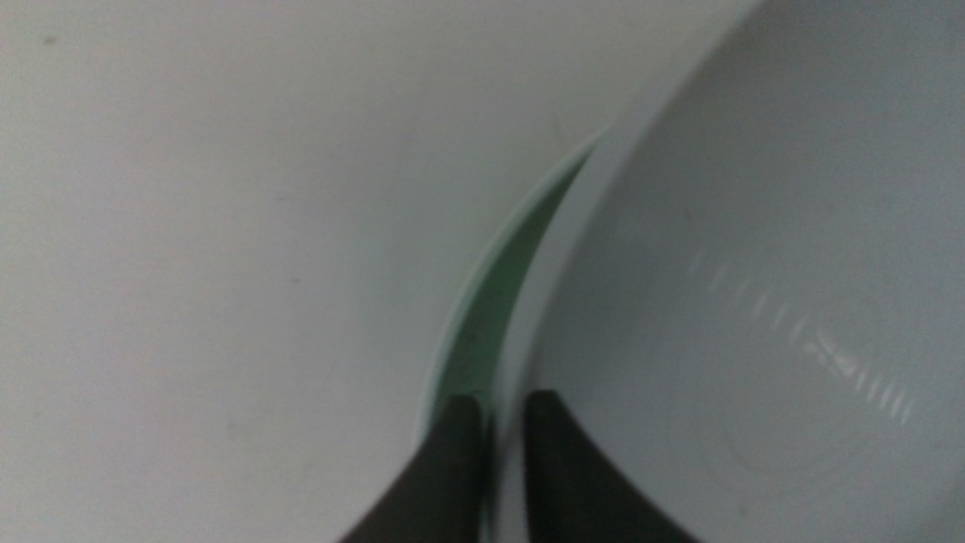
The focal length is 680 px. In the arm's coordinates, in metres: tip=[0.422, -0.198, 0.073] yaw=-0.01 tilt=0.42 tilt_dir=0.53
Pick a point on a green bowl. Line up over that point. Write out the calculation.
Green bowl: at (490, 294)
Going straight down, the gripper lands at: (424, 372)
Error right in the image ≈ 0.017 m
Error up in the image ≈ 0.018 m
Image right, in the arm's axes = (cos(yaw), sin(yaw)) = (cos(-0.01), sin(-0.01)) = (1.000, -0.010)
Image up, in the arm's axes = (-sin(yaw), cos(yaw)) = (0.010, 1.000)
Move = error right × image right + error up × image up = 0.017 × (1.000, -0.010) + 0.018 × (0.010, 1.000) = (0.017, 0.018) m
Goal = tip + move = (0.422, -0.198) + (0.017, 0.018) = (0.439, -0.180) m
Distance to move = √(0.017² + 0.018²) = 0.025 m
Lined up already (within 0.02 m)? 0.025 ≥ 0.02, so no
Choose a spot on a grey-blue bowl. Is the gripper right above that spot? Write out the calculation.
Grey-blue bowl: at (754, 302)
Going straight down, the gripper lands at: (424, 372)
Error right in the image ≈ 0.074 m
Error up in the image ≈ 0.015 m
Image right, in the arm's axes = (cos(yaw), sin(yaw)) = (cos(-0.01), sin(-0.01)) = (1.000, -0.010)
Image up, in the arm's axes = (-sin(yaw), cos(yaw)) = (0.010, 1.000)
Move = error right × image right + error up × image up = 0.074 × (1.000, -0.010) + 0.015 × (0.010, 1.000) = (0.074, 0.014) m
Goal = tip + move = (0.422, -0.198) + (0.074, 0.014) = (0.496, -0.184) m
Distance to move = √(0.074² + 0.014²) = 0.075 m
Lined up (within 0.02 m)? 0.075 ≥ 0.02, so no
